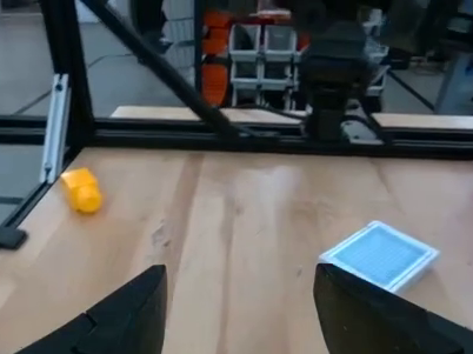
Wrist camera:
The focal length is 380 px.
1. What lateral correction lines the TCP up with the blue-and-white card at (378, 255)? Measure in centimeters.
14.3 centimetres to the right
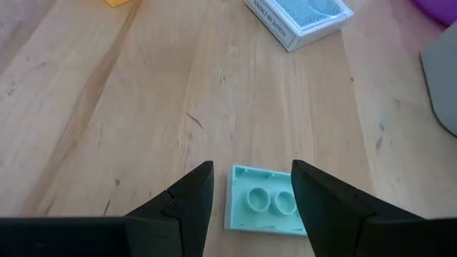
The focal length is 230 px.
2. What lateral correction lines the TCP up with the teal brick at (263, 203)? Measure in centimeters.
0.7 centimetres to the right
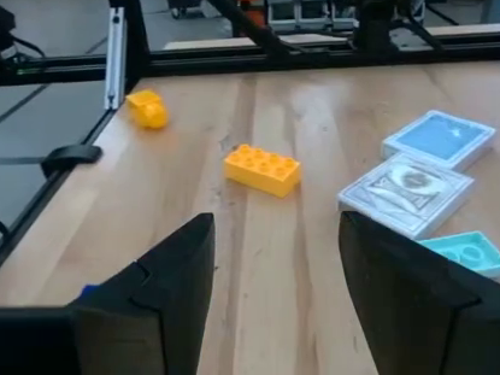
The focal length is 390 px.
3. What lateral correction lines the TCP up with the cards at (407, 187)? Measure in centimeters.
12.1 centimetres to the right
